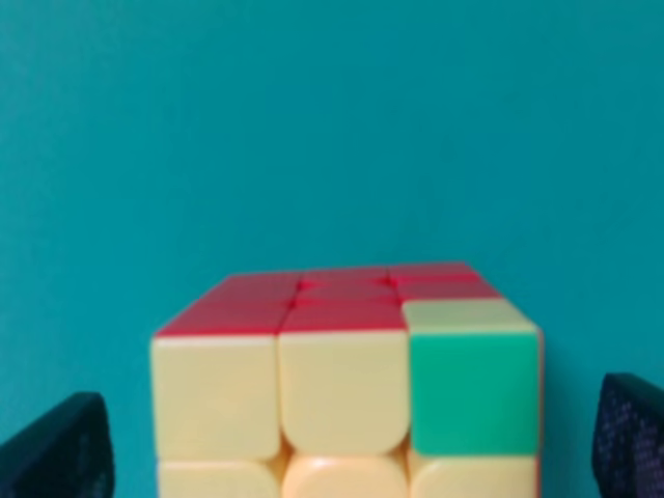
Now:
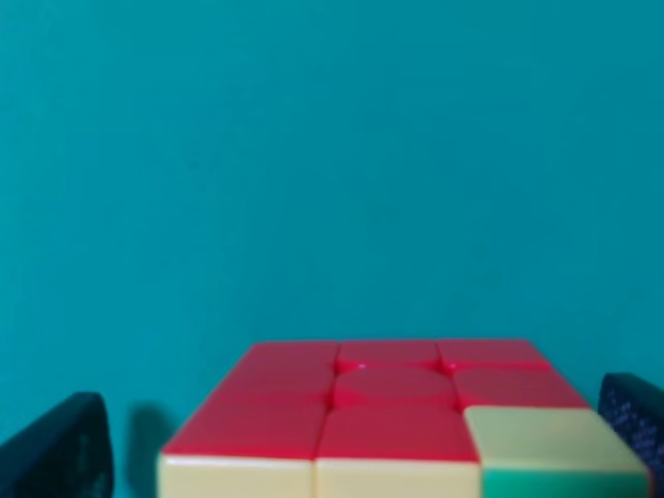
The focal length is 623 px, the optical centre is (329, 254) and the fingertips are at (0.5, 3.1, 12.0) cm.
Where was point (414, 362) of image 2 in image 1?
[366, 280]
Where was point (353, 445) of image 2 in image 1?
[308, 326]
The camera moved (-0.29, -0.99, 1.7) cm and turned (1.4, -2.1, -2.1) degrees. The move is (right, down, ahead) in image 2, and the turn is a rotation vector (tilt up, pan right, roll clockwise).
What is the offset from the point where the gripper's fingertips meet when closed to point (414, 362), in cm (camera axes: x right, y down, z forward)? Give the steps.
In image 1: (366, 280)
Lens distortion: small
Without the rotation = (366, 280) rotated by (-1.4, 2.1, 2.1) degrees = (388, 297)
Disparity in y = 297 − 362 = -65 px
Pixels from centre = 297 − 254 = 43 px
Depth = (focal length × move down − pixels from centre × move ahead) / disparity = (623 × (-0.99) − 43 × 1.7) / (-65) = (-616.77 − 73.1) / (-65) = -689.87 / (-65) = 10.6 cm
Right of the camera = (x − centre x) × depth / focal length = (414 − 329) × 10.6 / 623 = 1.4 cm
Down from the camera = (y − centre y) × depth / focal length = (362 − 254) × 10.6 / 623 = 1.8 cm
From the fingertips = (right, down, depth) − fingertips = (1.4, 1.8, 10.6) − (0.5, 3.1, 12.0) = (0.9, -1.3, -1.4) cm
Between the fingers? maybe
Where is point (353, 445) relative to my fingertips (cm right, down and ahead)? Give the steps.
In image 1: (308, 326)
Lens distortion: small
Without the rotation = (308, 326) rotated by (-1.4, 2.1, 2.1) degrees = (328, 341)
Disparity in y = 341 − 445 = -104 px
Pixels from centre = 341 − 254 = 87 px
Depth = (focal length × move down − pixels from centre × move ahead) / disparity = (623 × (-0.99) − 87 × 1.7) / (-104) = (-616.77 − 147.9) / (-104) = -764.67 / (-104) = 7.4 cm
Right of the camera = (x − centre x) × depth / focal length = (353 − 329) × 7.4 / 623 = 0.3 cm
Down from the camera = (y − centre y) × depth / focal length = (445 − 254) × 7.4 / 623 = 2.3 cm
From the fingertips = (right, down, depth) − fingertips = (0.3, 2.3, 7.4) − (0.5, 3.1, 12.0) = (-0.2, -0.8, -4.6) cm
Between the fingers? no
